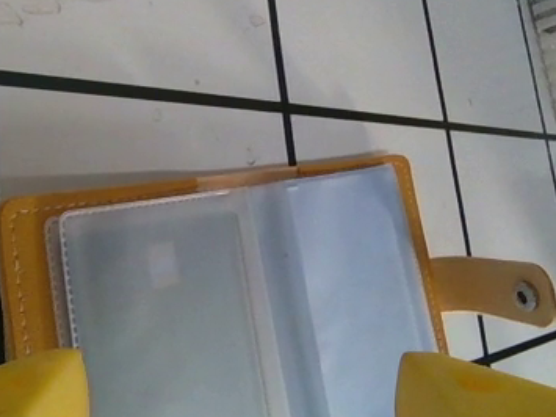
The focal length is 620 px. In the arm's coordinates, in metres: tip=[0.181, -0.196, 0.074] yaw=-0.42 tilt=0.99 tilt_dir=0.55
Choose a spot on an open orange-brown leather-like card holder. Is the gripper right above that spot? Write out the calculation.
Open orange-brown leather-like card holder: at (234, 323)
Where the gripper would land: (50, 368)
Error right in the picture ≈ 0.047 m
Error up in the picture ≈ 0.011 m
Picture right, in the arm's axes = (cos(yaw), sin(yaw)) = (cos(-0.42), sin(-0.42)) = (0.913, -0.408)
Picture up, in the arm's axes = (-sin(yaw), cos(yaw)) = (0.408, 0.913)
Move = error right × picture right + error up × picture up = 0.047 × (0.913, -0.408) + 0.011 × (0.408, 0.913) = (0.047, -0.009) m
New position = tip + move = (0.181, -0.196) + (0.047, -0.009) = (0.228, -0.205) m
Distance to move = √(0.047² + (-0.009)²) = 0.048 m
Lined up (within 0.02 m)? 0.048 ≥ 0.02, so no
